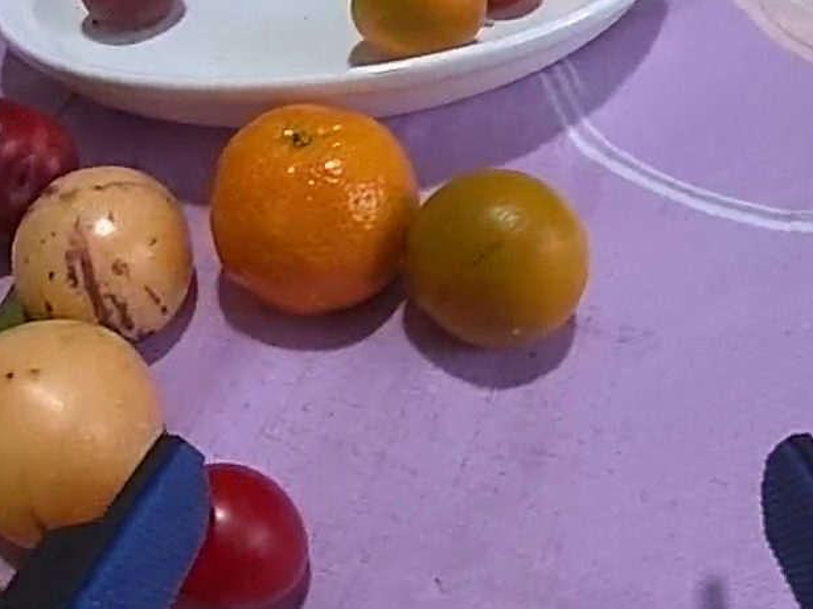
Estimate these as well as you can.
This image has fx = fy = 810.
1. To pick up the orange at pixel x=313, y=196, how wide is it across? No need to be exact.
4 cm
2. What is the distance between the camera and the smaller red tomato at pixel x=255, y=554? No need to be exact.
12 cm
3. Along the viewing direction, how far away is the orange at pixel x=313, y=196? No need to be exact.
16 cm
